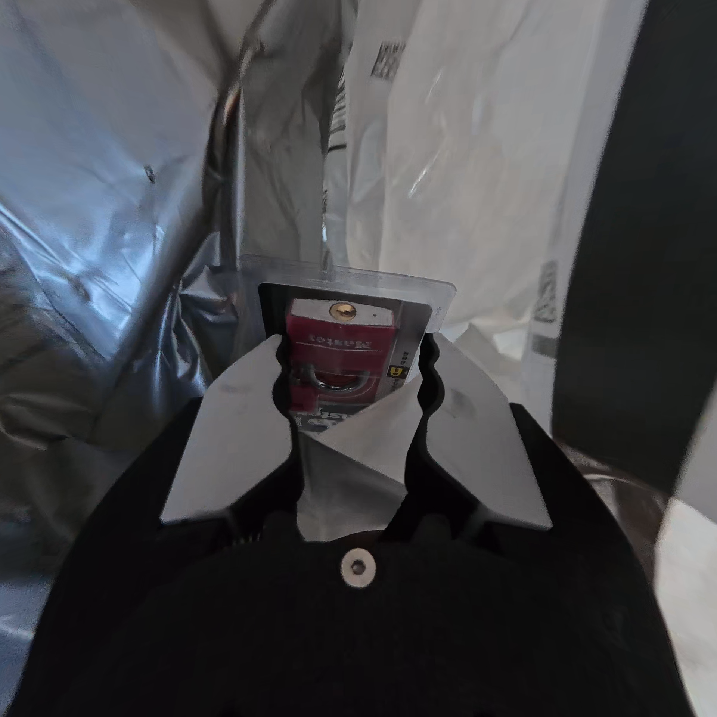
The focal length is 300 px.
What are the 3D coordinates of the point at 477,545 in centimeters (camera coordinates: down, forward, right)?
(4.0, 6.5, 2.6)

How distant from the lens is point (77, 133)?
135 millimetres

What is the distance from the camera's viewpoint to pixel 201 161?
14.1 cm

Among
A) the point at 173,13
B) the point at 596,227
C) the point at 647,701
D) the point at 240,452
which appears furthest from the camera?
the point at 173,13

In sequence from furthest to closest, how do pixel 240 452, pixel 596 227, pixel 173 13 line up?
pixel 173 13, pixel 596 227, pixel 240 452

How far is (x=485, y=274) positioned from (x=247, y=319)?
0.109 m

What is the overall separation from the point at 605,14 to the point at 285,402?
1.068 feet

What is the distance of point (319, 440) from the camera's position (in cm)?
15.3

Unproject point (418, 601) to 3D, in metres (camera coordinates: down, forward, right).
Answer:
(0.037, 0.046, 0.009)

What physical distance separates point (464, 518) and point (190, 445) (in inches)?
2.63

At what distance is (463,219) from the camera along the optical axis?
0.136 m

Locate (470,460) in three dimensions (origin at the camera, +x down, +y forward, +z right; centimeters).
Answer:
(2.5, 7.3, 2.7)

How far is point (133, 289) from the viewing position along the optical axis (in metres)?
0.141

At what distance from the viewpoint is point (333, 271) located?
11.1cm

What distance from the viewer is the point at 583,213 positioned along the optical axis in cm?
11.6

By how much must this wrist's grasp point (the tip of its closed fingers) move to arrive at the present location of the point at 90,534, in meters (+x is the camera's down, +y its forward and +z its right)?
(0.043, -0.087, -0.050)

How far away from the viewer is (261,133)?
0.158 meters

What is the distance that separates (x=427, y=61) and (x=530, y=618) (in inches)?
7.43

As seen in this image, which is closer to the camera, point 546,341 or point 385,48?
point 546,341

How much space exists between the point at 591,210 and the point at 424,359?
0.260 ft

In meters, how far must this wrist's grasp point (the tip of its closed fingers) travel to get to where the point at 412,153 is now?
0.090

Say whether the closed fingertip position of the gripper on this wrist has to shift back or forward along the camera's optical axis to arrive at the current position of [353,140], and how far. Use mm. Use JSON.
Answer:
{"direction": "forward", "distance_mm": 22}

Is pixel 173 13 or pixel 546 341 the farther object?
pixel 173 13

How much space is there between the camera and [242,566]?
1.95 inches

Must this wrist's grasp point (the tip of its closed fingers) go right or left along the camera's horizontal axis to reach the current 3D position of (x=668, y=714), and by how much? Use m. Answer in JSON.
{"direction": "right", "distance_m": 0.041}

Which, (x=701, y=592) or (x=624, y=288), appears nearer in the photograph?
(x=624, y=288)

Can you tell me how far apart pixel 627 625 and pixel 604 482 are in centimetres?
9.6
